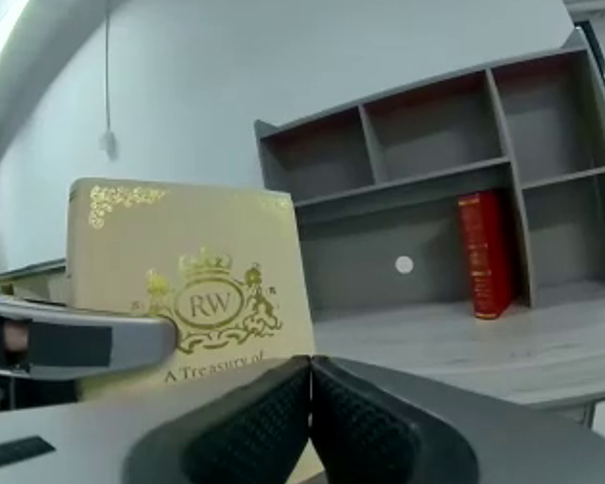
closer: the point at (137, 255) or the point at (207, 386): The point at (207, 386).
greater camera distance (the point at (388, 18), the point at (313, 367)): The point at (388, 18).
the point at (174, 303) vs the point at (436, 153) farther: The point at (436, 153).
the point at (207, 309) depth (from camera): 182 millimetres.
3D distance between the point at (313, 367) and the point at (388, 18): 926 millimetres.
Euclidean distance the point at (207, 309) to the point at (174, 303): 21 millimetres.
